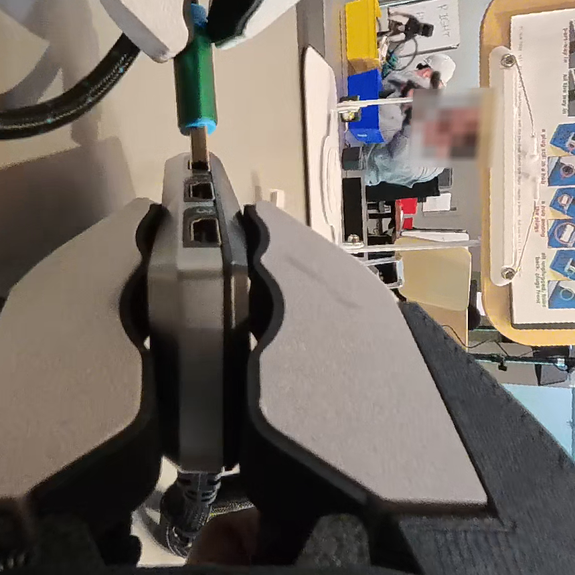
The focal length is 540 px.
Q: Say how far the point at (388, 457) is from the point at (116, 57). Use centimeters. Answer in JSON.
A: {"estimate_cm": 12.2}
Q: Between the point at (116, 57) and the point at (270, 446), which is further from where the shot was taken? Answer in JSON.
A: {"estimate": "point at (116, 57)"}
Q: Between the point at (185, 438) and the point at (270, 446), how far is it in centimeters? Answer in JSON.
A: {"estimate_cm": 2.7}
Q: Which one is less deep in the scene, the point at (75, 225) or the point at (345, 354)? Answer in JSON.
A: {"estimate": "point at (345, 354)"}
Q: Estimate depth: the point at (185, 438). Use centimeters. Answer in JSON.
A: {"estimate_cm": 9.4}
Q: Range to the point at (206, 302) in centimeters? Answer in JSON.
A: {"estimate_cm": 8.8}
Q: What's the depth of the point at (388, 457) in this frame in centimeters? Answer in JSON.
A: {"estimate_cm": 7.3}
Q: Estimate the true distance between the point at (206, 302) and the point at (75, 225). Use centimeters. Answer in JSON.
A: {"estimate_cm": 7.7}
